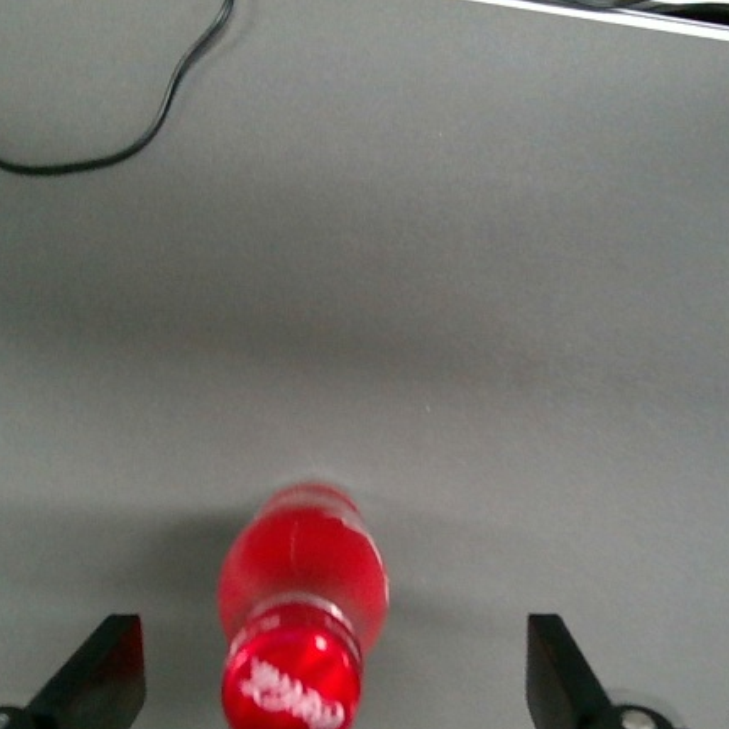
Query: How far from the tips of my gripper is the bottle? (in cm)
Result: 4.1
